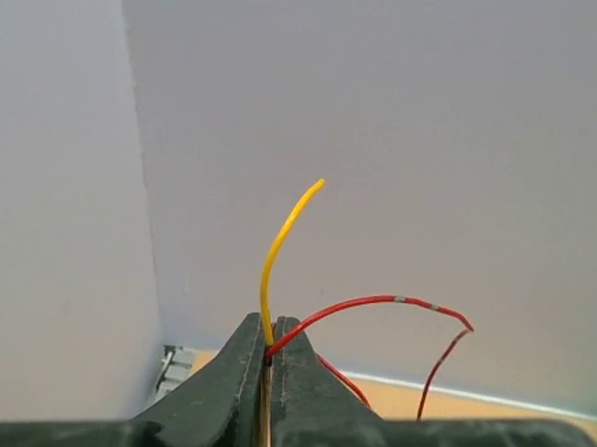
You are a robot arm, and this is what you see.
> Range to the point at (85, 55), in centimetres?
About 43.2 cm
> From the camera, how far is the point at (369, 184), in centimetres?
About 55.3 cm
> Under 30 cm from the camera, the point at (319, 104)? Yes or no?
No
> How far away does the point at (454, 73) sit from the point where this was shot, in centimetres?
About 48.0 cm
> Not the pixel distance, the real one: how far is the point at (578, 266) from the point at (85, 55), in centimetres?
About 51.7 cm
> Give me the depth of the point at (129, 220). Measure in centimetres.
About 56.0 cm
